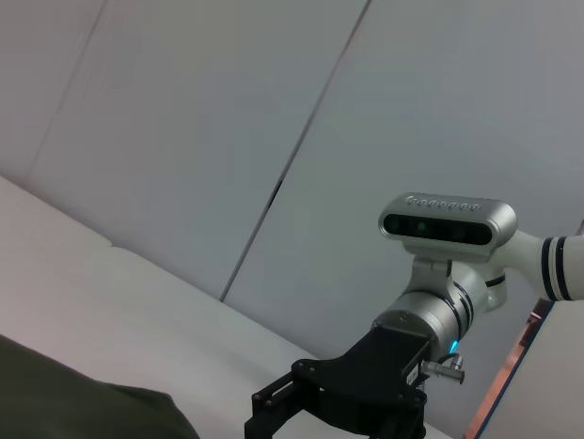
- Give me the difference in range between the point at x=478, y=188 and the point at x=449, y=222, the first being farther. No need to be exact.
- 335 mm
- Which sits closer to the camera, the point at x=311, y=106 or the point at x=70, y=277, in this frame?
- the point at x=70, y=277
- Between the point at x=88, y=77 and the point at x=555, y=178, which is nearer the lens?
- the point at x=555, y=178
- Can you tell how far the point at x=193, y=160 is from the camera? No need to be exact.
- 863 mm
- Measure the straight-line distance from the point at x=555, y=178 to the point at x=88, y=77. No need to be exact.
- 694 mm
